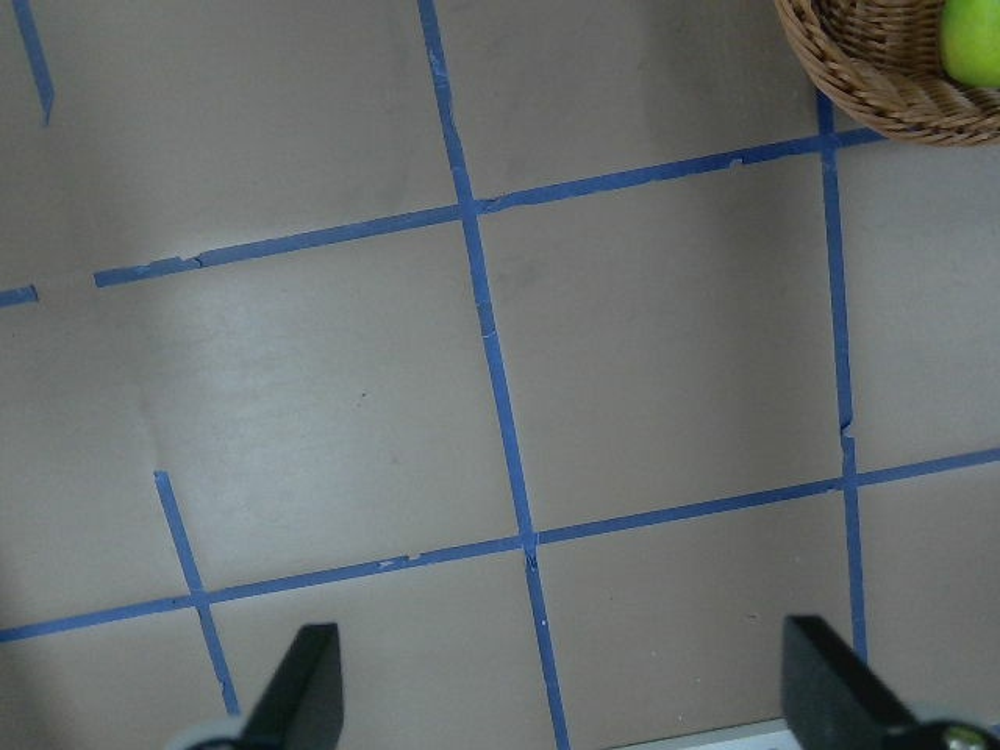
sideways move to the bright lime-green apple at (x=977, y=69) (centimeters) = 25.3 to the right
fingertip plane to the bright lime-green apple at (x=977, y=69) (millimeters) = 260
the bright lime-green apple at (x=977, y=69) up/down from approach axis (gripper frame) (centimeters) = 20.6 up
